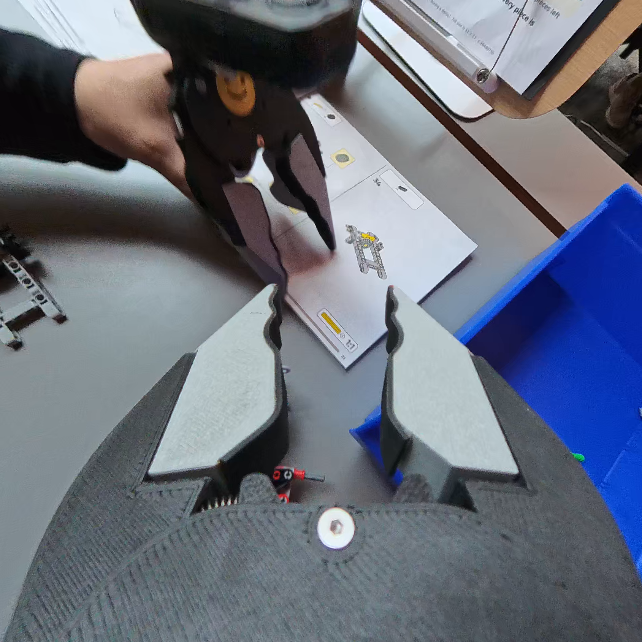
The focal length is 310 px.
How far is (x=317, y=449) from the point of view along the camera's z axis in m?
0.249

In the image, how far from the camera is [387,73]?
1.259 ft

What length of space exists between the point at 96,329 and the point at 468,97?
1.623 feet

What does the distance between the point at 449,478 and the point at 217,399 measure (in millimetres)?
56

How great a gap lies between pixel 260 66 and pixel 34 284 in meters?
0.243

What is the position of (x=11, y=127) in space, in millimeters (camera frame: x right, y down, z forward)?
(-206, -129, 213)

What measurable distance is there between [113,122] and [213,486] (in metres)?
0.247

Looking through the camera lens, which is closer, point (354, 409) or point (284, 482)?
point (284, 482)

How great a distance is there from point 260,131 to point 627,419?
16.31 inches

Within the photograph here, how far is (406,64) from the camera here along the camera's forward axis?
0.394 m

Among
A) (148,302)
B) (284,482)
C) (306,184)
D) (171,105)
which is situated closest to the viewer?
(171,105)

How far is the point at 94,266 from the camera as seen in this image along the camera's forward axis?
26.9cm

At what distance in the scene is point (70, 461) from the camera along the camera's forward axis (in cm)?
22.7

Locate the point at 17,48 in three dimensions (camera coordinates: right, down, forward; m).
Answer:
(-0.185, -0.167, 0.194)

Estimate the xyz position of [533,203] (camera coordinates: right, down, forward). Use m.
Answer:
(0.255, -0.141, 0.355)

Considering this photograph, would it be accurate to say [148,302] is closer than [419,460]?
No

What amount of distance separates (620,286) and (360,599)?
376mm

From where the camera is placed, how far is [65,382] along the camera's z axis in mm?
241

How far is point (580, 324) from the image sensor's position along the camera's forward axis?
0.312 metres

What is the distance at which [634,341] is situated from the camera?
29.8 centimetres

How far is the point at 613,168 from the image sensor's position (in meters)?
0.391

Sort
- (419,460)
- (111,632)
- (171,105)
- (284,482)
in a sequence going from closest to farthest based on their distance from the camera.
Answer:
(111,632), (419,460), (171,105), (284,482)

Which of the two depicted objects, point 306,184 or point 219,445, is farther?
point 306,184
